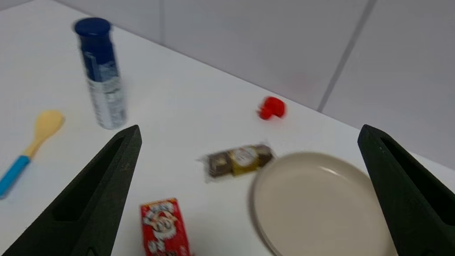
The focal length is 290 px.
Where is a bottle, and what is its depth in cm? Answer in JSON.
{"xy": [100, 73], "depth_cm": 40.8}
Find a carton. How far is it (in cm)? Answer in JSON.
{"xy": [164, 237], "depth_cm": 35.0}
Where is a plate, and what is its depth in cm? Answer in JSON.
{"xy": [322, 215], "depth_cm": 43.1}
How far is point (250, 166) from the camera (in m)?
0.455
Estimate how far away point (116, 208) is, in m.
0.100
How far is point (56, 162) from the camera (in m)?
0.436
